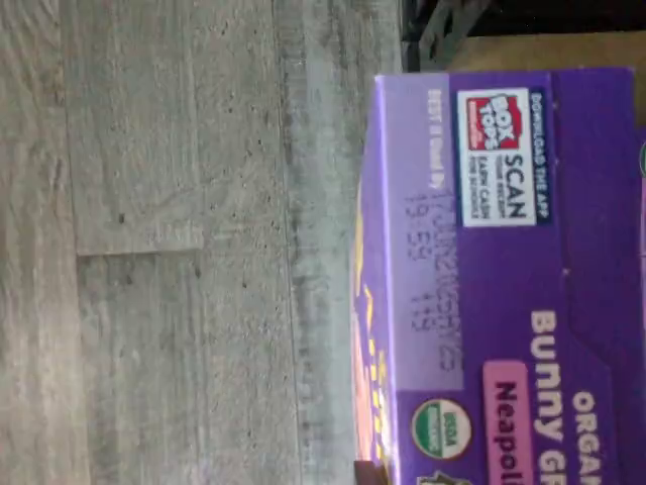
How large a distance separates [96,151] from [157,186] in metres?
0.047

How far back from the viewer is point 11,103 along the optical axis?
1.341 feet

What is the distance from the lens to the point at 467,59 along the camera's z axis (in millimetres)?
343

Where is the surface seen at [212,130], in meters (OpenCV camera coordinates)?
(-0.081, -0.083, 0.412)

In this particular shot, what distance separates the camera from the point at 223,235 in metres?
0.414

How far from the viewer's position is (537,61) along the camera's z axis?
343mm

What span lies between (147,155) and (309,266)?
0.132 meters

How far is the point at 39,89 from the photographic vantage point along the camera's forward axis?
40.9 cm

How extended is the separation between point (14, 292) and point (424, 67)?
303mm

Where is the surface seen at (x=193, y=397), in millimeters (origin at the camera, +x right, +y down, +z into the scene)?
(-94, 98, 415)

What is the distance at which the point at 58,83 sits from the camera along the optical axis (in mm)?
409

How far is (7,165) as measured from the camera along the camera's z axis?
409 mm

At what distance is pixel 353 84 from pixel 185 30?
0.388ft

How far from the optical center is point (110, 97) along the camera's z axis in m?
0.410

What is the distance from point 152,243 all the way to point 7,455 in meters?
0.173

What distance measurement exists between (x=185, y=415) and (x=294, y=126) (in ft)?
0.688

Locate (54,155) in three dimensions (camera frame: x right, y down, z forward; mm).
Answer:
(-186, -66, 410)

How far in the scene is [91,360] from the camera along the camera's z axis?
41.3 cm
